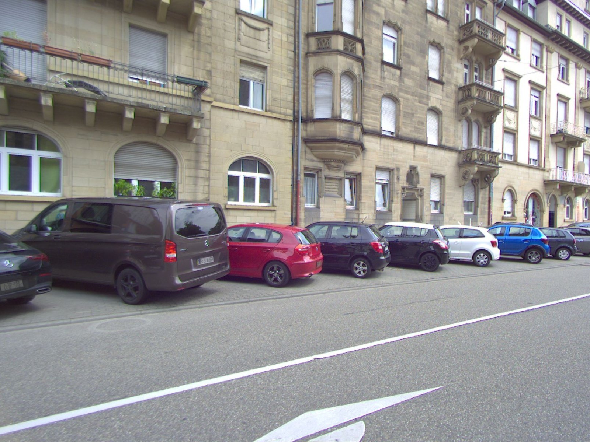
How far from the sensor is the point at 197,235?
23.0ft

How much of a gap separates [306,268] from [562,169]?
99.9 feet

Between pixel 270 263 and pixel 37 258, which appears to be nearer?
pixel 37 258

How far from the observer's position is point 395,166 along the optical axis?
18899 millimetres

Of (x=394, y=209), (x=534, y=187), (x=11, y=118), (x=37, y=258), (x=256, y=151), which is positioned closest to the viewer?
(x=37, y=258)

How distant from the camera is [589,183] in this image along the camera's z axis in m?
30.5

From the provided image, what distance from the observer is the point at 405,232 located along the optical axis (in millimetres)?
12189

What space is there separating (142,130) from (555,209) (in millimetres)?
30688

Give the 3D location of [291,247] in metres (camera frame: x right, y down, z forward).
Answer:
(-0.07, 0.60, 8.50)

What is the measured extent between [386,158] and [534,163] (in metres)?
16.1

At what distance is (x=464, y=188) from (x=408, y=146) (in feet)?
19.1

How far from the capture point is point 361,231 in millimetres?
9988

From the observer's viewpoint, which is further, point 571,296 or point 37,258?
point 571,296

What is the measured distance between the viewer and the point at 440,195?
2101cm

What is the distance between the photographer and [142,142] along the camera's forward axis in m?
12.5

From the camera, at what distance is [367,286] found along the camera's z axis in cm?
852

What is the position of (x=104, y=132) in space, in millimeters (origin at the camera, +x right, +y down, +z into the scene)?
(-5946, -2667, 11708)

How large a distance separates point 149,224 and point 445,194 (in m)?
18.6

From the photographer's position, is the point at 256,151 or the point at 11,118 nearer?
the point at 11,118

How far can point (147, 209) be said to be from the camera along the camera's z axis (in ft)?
21.5

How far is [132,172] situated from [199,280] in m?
5.90

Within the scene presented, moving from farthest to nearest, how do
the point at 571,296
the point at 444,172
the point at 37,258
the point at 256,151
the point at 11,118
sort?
the point at 444,172 → the point at 256,151 → the point at 11,118 → the point at 571,296 → the point at 37,258

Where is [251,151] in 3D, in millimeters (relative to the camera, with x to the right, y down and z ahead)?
(-1729, -2684, 14702)
